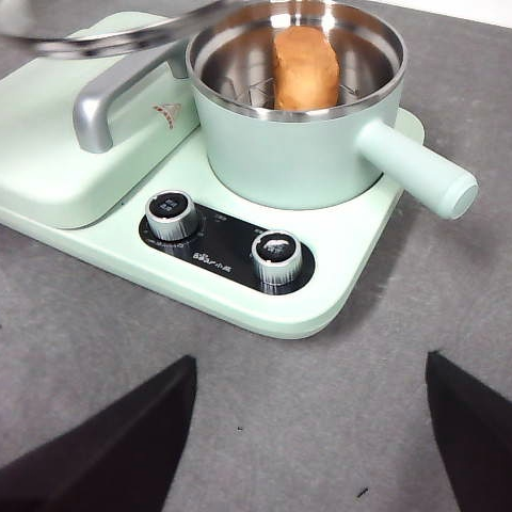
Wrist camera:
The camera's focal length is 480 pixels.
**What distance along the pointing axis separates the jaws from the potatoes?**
264 millimetres

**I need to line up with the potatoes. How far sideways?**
Left: 5 millimetres

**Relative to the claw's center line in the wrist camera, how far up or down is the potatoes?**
Up: 73 millimetres

